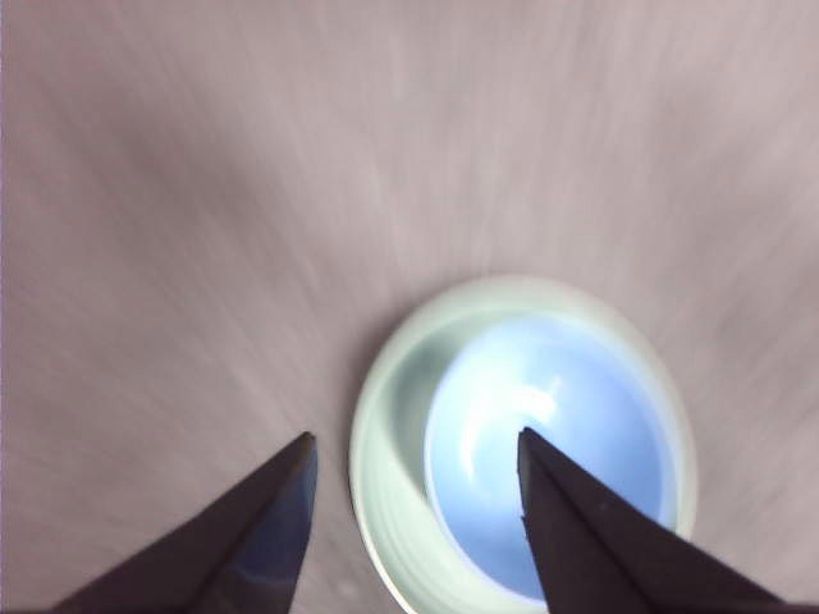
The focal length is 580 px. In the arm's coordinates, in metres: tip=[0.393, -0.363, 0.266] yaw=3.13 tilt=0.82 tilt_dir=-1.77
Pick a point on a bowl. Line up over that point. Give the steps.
Bowl: at (598, 412)
Going straight down, the gripper lands at: (339, 532)
Error right in the picture: about 0.152 m
Error up in the picture: about 0.069 m
Picture right, in the arm's axes = (cos(yaw), sin(yaw)) = (cos(3.13), sin(3.13)) = (-1.000, 0.012)
Picture up, in the arm's axes = (-sin(yaw), cos(yaw)) = (-0.012, -1.000)
Move = error right * picture right + error up * picture up = 0.152 * (-1.000, 0.012) + 0.069 * (-0.012, -1.000) = (-0.153, -0.067) m
Target = tip + move = (0.393, -0.363) + (-0.153, -0.067) = (0.240, -0.430) m
Length of the move = sqrt((-0.153)^2 + (-0.067)^2) = 0.167 m
Already lined up (within 0.02 m)? 0.167 >= 0.02, so no
